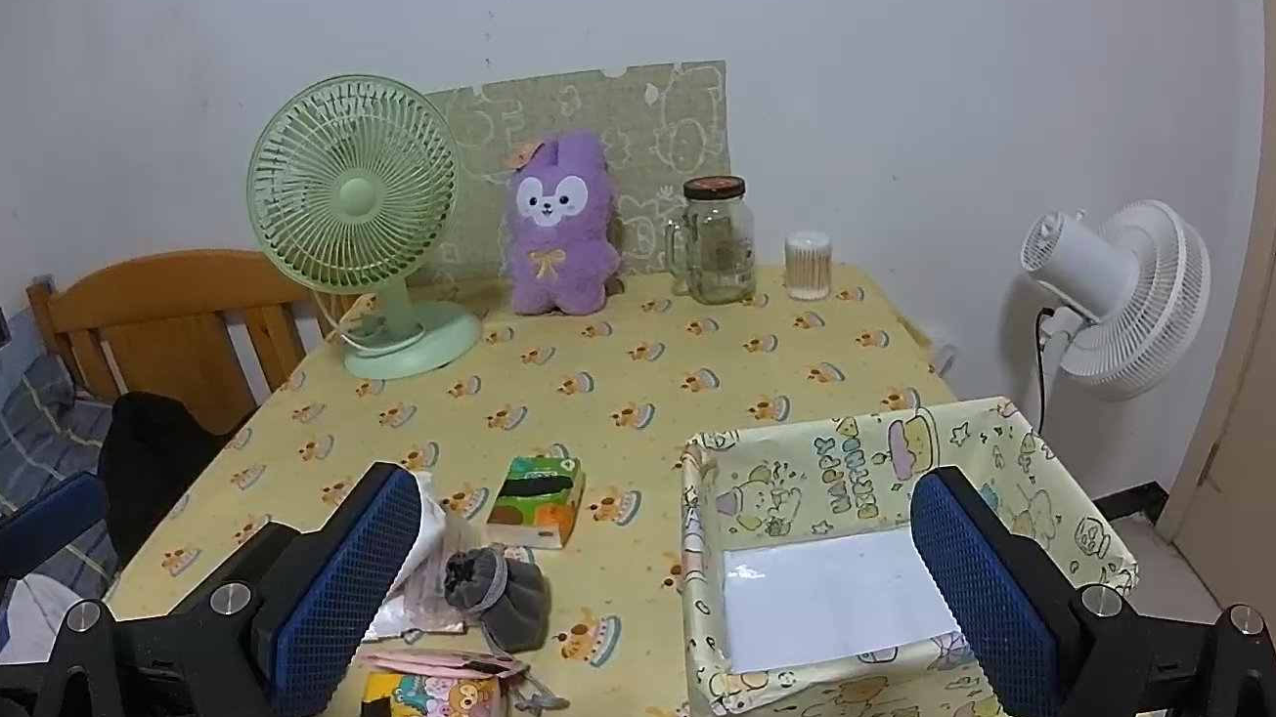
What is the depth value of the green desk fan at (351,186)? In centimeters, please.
48.5 centimeters.
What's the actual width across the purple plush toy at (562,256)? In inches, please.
Probably around 4.8 inches.
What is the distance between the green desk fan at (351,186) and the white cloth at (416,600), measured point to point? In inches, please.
Best guess: 14.2 inches.
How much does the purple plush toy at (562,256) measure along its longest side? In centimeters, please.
I make the purple plush toy at (562,256) about 22.1 centimeters.
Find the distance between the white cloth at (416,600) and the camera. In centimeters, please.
Approximately 30.6 centimeters.
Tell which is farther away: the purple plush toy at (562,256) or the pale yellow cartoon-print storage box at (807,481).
The purple plush toy, it's more distant.
